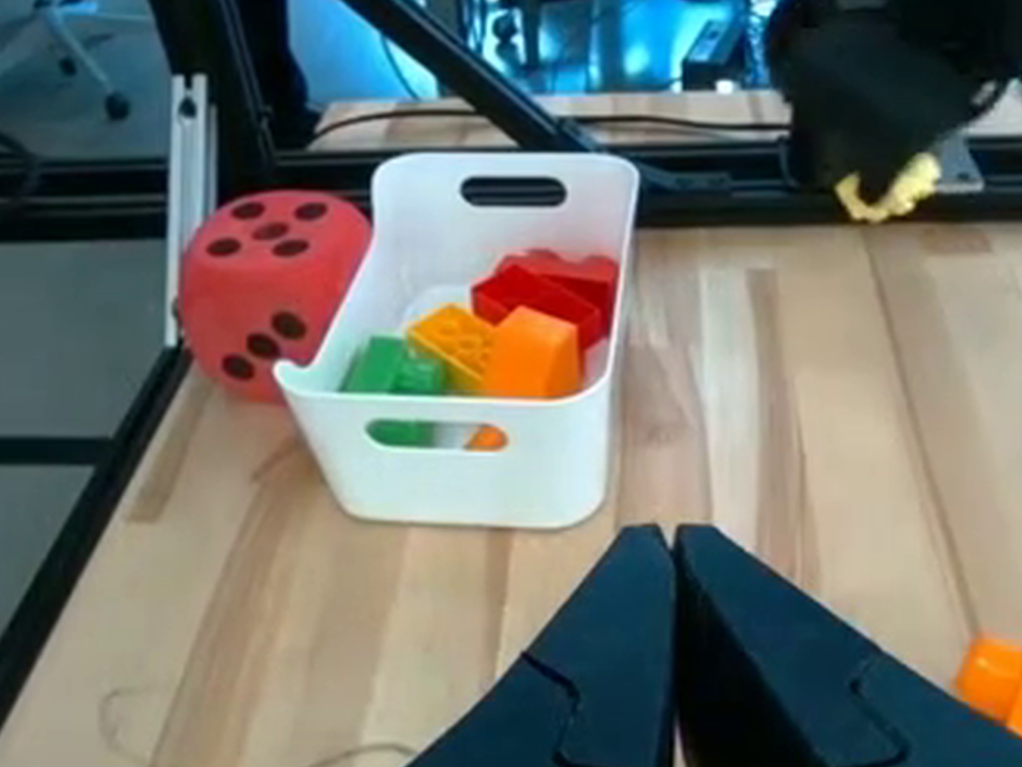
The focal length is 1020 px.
Out of the white plastic bin at column 537, row 481 and the red die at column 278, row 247, the wider one in real life is the white plastic bin.
The white plastic bin at column 537, row 481 is the target; the vertical direction the red die needs to travel in the image is down.
The direction the red die must move sideways to be horizontally centred in the image is right.
Which way the red die moves to reach the white plastic bin at column 537, row 481, left or right in the image: right.
